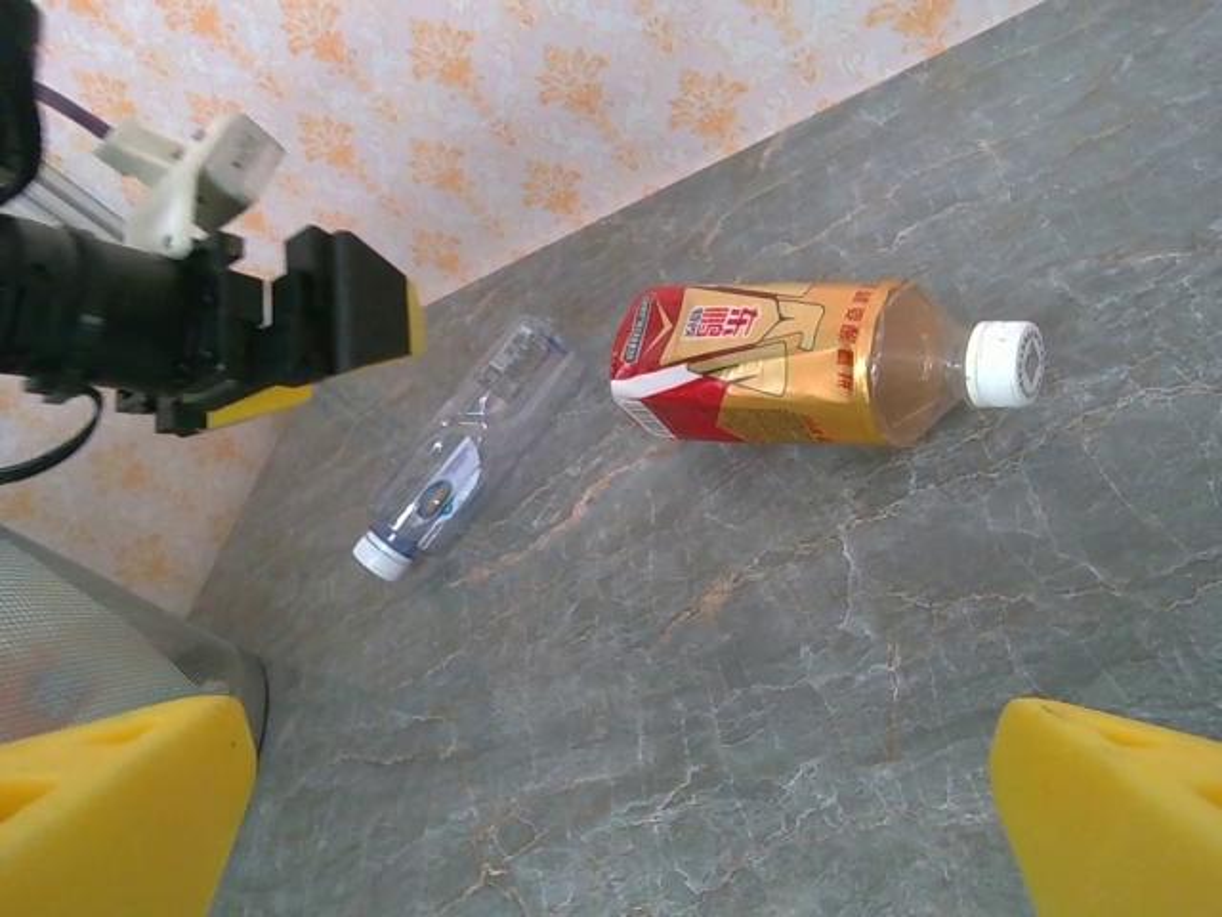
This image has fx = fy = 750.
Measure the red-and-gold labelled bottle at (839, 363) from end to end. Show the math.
Actual size ~ 18.2 cm
Endpoints: (611, 363), (1043, 363)
Size in the image = 1043 - 611 = 432 px
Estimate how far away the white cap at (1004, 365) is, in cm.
25.9
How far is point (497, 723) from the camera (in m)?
0.359
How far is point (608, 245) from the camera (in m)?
0.561
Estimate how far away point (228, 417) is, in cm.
38.0
